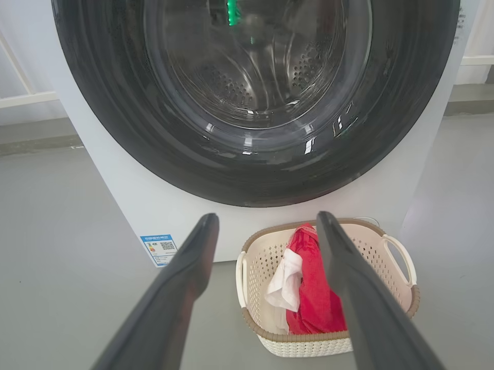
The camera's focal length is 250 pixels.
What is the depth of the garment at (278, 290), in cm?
45.3
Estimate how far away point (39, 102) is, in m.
1.125
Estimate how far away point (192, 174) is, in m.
0.415
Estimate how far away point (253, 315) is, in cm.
42.8
